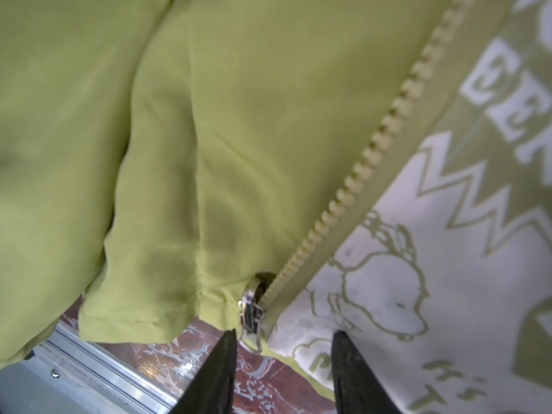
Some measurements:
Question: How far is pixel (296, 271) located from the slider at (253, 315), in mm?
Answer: ~28 mm

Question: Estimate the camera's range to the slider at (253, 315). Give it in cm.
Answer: ~9.2 cm

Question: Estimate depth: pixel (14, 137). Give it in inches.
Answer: ~3.1 in

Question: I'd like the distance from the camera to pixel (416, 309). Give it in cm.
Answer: ~7.0 cm

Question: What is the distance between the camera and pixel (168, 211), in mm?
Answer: ~86 mm

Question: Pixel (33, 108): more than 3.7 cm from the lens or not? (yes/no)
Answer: yes

